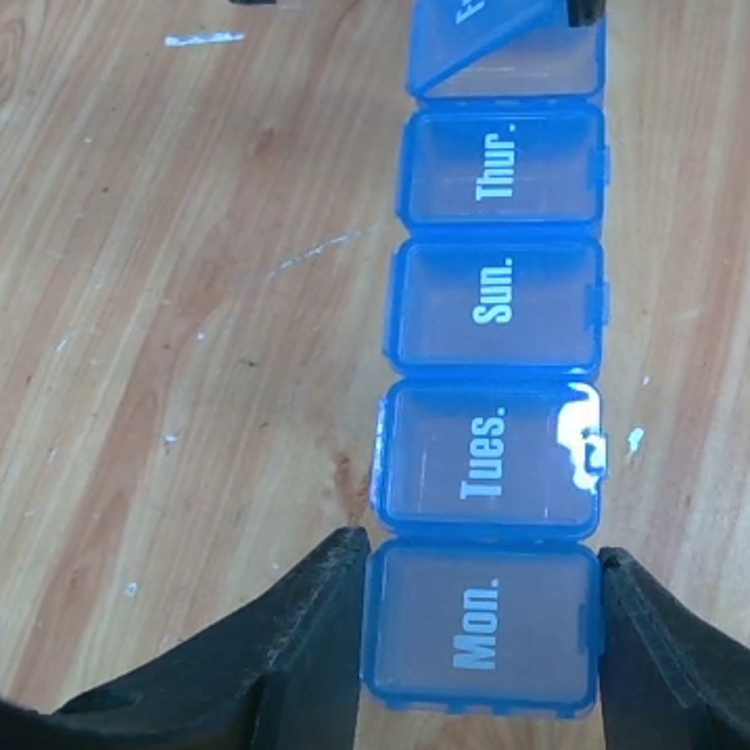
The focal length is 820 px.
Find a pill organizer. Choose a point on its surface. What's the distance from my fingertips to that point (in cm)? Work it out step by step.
Where the fingertips would meet: at (485, 558), depth: about 14.9 cm
Pill organizer: at (473, 627), depth: about 13.2 cm
Ahead = object depth - fingertip depth = 13.2 - 14.9 = -1.7 cm
Right of the fingertips: about -0.2 cm
Down from the fingertips: about 0.9 cm
Distance = sqrt(ahead^2 + right^2 + down^2) = sqrt((-1.7)^2 + (-0.2)^2 + 0.9^2) = 1.9 cm
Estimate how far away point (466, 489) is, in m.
0.138
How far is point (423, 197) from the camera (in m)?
0.153
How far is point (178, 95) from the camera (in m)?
0.248
